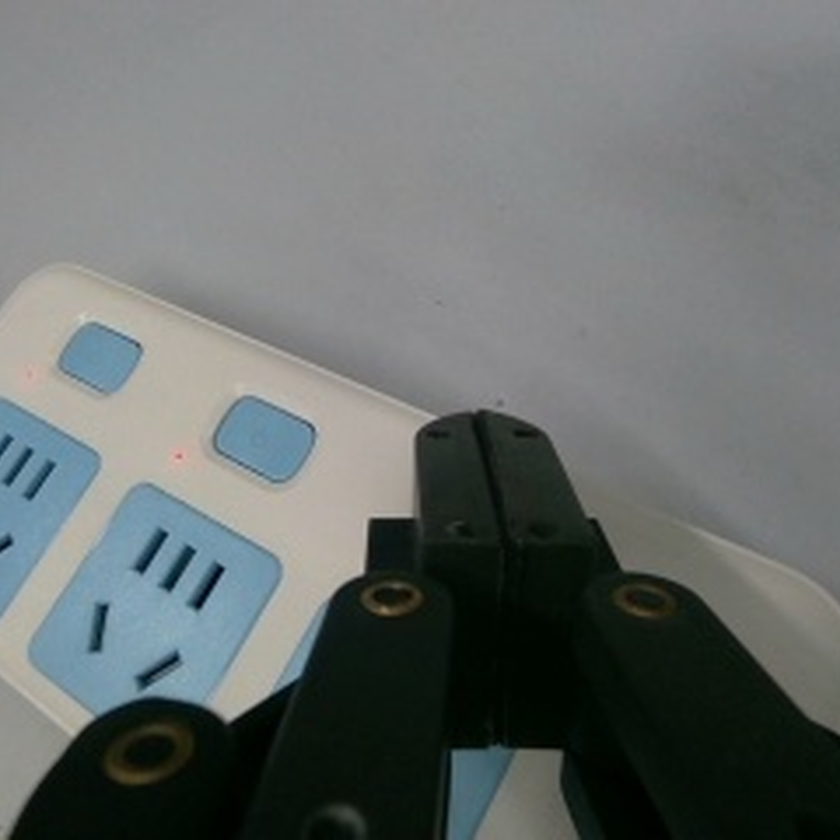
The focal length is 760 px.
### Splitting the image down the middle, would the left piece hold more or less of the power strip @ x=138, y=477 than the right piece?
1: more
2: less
1

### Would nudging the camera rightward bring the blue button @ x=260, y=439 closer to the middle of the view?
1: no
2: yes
1

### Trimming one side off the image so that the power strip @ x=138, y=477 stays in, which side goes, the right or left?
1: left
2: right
2

